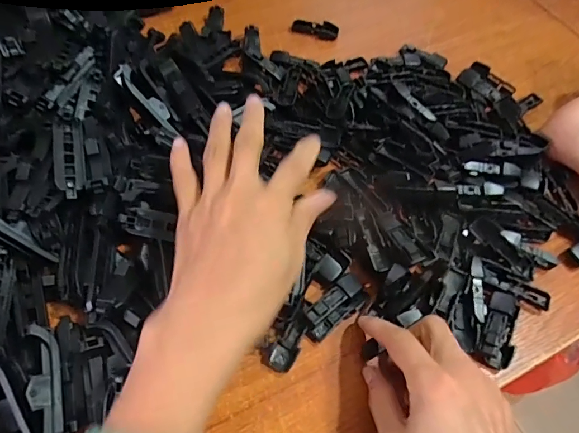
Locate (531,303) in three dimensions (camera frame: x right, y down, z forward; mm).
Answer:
(180, 65, 314)

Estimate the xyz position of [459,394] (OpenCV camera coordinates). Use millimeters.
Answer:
(87, 91, 216)

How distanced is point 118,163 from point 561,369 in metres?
0.683

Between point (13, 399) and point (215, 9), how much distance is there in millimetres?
409

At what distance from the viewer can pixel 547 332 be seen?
0.308 meters

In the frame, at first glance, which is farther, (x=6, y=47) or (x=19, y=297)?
(x=6, y=47)

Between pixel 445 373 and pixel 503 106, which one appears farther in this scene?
pixel 503 106

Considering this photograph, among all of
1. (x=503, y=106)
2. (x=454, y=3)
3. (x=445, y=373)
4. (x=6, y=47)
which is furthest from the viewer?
(x=454, y=3)

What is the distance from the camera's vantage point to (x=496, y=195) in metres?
0.344

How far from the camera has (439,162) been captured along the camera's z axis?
1.153 feet

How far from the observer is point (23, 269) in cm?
28.2

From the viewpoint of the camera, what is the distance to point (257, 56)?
0.414m

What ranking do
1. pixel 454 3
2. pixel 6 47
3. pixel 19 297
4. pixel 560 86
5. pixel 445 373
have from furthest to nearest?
pixel 454 3 → pixel 560 86 → pixel 6 47 → pixel 19 297 → pixel 445 373

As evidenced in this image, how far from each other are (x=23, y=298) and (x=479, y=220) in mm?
332

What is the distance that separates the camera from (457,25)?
1.590ft

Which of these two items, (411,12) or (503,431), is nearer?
(503,431)

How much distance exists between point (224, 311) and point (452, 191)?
22.4 centimetres

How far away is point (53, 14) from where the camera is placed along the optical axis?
35.4 centimetres

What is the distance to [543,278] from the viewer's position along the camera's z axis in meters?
0.330

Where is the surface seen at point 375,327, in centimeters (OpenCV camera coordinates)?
(5.5, 7.1, 26.9)

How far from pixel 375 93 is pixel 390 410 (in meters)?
0.277

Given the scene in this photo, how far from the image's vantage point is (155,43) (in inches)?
16.40

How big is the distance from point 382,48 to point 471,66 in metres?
0.093
